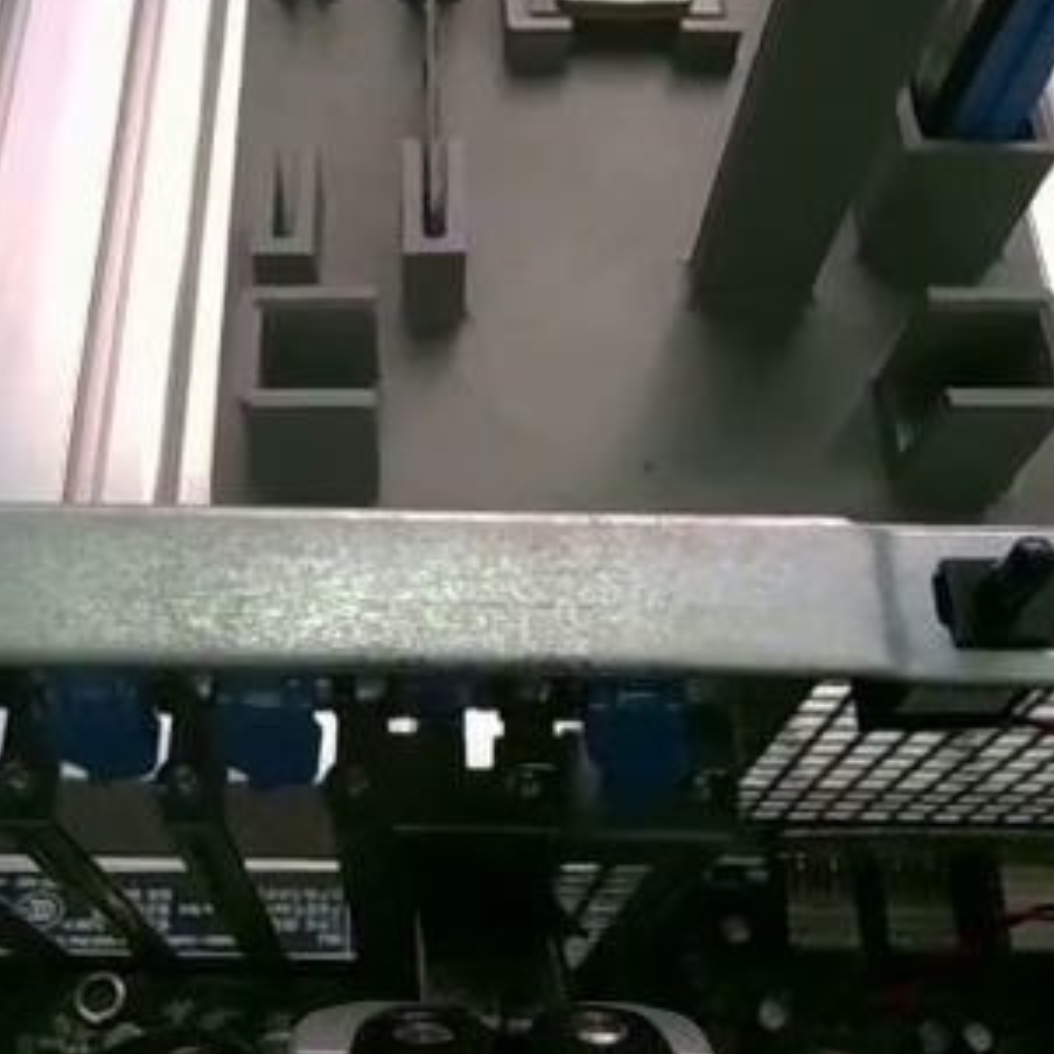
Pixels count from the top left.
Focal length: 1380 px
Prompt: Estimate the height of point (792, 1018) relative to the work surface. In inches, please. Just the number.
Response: 0.9

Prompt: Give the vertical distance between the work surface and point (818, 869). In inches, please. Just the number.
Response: 1.4

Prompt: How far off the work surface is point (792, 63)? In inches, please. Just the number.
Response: 3.4

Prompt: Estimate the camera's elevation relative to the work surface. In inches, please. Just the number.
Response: 11.3

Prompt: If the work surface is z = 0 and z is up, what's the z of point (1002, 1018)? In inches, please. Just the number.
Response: 0.9

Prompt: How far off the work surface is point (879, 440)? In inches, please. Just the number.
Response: 0.0

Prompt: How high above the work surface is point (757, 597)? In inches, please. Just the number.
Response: 6.6

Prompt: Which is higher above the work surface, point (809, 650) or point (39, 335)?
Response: point (809, 650)

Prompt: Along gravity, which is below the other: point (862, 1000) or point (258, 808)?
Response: point (862, 1000)

